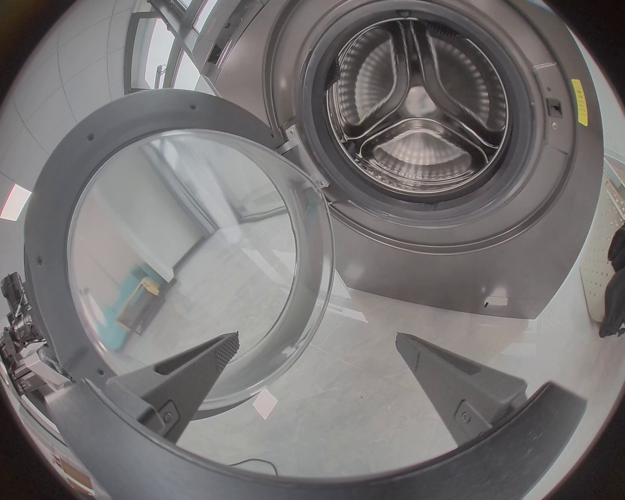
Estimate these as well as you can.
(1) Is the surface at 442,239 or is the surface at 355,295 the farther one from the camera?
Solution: surface at 355,295
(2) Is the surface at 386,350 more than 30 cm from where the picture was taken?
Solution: yes
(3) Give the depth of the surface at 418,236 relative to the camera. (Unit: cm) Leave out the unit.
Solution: 27.7
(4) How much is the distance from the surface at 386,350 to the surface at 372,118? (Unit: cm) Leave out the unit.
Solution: 65.6
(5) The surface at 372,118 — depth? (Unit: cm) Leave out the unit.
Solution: 39.9
